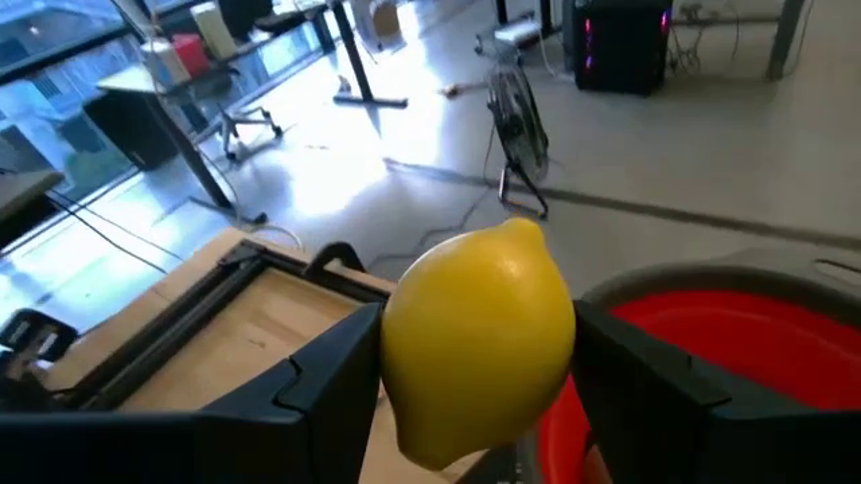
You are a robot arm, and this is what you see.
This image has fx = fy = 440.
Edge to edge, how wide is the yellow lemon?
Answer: approx. 4.1 cm
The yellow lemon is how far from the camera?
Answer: approx. 8.4 cm
